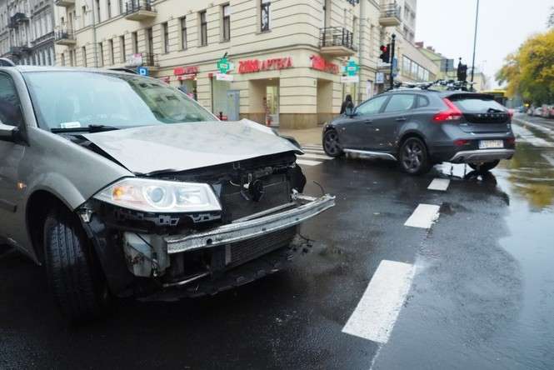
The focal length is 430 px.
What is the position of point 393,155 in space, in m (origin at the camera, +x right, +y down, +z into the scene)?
(2.48, -0.63, 9.16)

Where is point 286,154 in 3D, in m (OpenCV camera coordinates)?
(0.07, -0.24, 3.38)

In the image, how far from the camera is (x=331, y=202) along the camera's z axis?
3.56 meters

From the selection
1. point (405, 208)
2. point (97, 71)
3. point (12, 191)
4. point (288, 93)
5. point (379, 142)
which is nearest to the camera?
point (12, 191)

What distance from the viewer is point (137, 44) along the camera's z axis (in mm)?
33594

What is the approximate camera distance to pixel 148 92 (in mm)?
4066

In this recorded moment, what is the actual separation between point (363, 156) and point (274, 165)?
8.79 m

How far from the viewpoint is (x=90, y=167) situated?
2.62m

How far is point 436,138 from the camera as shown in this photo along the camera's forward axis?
806 centimetres

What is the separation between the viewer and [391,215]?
18.8 feet

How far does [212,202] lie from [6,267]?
257 cm

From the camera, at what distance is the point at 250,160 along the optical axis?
3.00 m

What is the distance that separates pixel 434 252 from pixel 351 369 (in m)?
2.26

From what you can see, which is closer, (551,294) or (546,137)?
(551,294)

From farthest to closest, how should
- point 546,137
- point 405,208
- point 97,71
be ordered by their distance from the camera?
1. point 546,137
2. point 405,208
3. point 97,71

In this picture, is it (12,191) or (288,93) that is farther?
(288,93)

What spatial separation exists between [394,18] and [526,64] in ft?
96.1

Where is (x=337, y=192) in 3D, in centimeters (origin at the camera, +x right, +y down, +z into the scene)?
(103, 12, 726)

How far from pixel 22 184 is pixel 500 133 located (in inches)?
312

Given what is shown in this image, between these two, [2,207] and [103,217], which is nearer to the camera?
[103,217]

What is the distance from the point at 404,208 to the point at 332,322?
3.54 metres

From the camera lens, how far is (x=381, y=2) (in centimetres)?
3375

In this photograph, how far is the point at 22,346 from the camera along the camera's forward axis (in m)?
2.65
